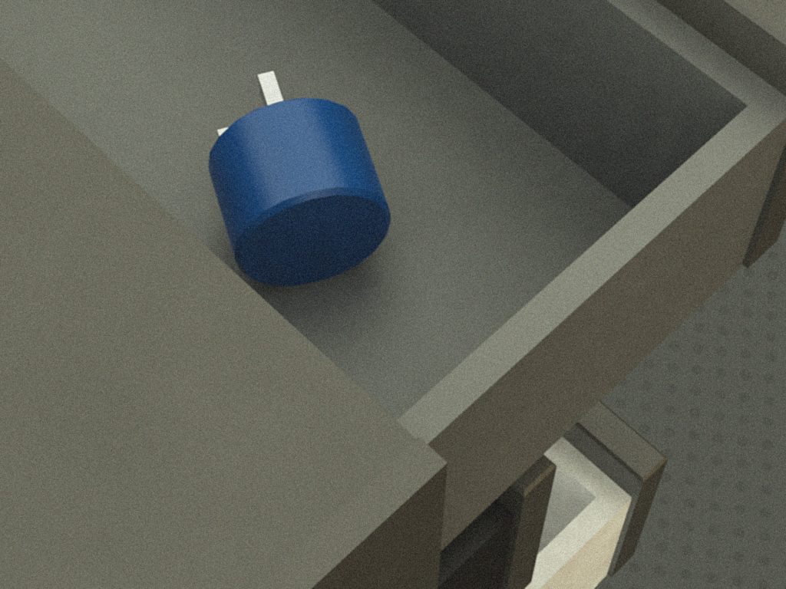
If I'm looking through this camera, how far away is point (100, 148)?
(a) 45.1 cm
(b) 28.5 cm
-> a
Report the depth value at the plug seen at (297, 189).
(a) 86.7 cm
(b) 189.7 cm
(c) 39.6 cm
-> c
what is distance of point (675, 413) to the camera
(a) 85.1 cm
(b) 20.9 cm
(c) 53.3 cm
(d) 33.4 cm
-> a
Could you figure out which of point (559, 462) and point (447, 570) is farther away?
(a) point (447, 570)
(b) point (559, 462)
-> b
